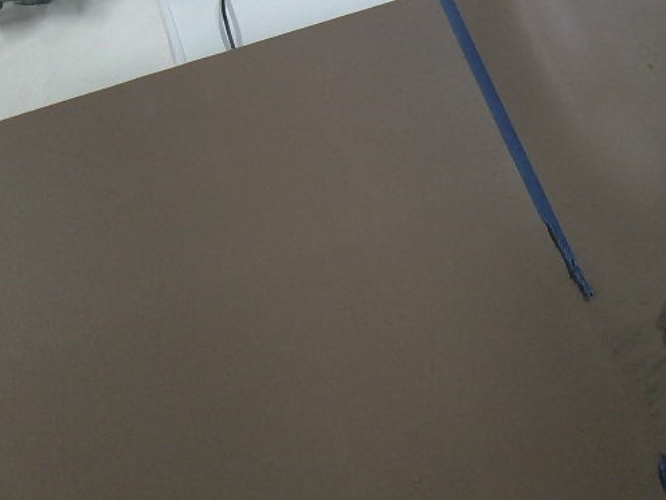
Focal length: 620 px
- point (637,422) z-depth: 0.382 metres
- point (149,81) observed depth: 0.459 metres
- range to point (488,358): 0.396 metres
